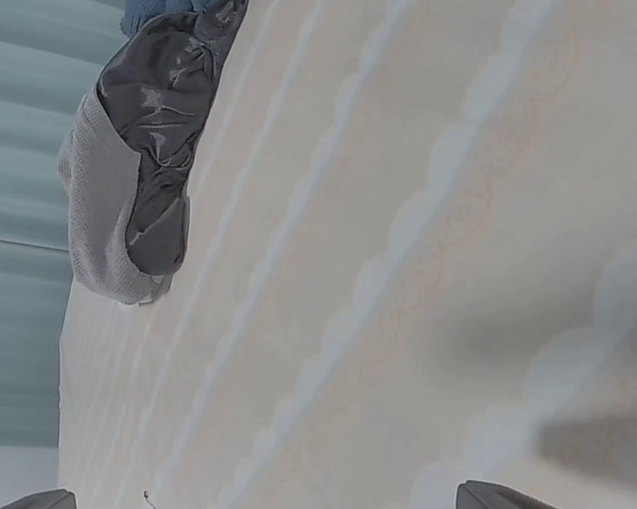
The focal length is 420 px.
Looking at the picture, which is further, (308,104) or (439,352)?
(308,104)

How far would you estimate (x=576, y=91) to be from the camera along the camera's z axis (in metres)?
0.113

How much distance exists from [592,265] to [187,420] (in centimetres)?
29.0

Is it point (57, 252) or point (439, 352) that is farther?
point (57, 252)

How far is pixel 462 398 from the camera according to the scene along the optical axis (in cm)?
12.7

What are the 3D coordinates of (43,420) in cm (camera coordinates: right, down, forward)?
(-166.1, 100.7, 208.5)

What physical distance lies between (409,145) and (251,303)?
134 mm

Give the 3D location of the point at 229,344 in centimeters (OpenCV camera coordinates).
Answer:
(-5.6, 5.8, 26.1)

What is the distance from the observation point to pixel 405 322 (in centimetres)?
15.3

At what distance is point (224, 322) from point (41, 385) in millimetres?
2313

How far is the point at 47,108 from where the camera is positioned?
1.259m

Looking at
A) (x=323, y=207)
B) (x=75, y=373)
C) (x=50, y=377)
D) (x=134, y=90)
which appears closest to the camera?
(x=323, y=207)

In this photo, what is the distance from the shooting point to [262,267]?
24.5 cm

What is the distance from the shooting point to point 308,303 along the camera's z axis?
0.663 feet

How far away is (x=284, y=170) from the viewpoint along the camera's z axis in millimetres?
243

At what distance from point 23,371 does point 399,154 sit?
2.386m

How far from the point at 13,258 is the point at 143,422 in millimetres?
1569

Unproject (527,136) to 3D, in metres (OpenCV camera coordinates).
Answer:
(0.066, -0.037, 0.125)

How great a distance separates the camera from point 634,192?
0.097m

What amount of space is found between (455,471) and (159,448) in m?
0.311

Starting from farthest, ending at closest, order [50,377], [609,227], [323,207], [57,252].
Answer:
[50,377] > [57,252] > [323,207] > [609,227]

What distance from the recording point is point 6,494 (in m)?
1.826

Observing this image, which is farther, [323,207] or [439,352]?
[323,207]
